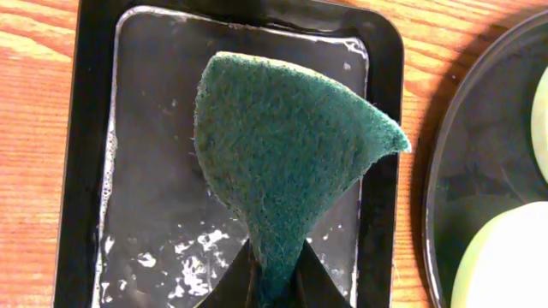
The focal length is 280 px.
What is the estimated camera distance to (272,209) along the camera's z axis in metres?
0.072

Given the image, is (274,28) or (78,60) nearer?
(78,60)

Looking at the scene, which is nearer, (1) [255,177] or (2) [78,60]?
(1) [255,177]

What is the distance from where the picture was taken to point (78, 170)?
0.479 ft

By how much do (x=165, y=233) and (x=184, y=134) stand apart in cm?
6.6

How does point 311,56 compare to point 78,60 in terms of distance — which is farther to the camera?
point 311,56

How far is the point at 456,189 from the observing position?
0.747 ft

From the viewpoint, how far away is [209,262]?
186mm

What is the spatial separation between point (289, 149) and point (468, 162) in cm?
22.6

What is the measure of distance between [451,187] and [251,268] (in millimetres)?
217

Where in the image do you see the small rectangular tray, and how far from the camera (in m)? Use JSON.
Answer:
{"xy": [388, 190], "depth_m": 0.184}

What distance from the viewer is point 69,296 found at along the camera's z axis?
145 mm

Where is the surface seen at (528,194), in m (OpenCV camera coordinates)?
(0.223, 0.035, 0.243)

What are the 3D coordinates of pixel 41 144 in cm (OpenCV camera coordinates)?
(-14.5, -0.6, 17.1)

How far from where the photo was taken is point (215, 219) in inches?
7.39

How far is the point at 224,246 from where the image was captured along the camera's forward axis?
0.188m

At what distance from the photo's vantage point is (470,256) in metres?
0.214

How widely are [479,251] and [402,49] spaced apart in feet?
0.542
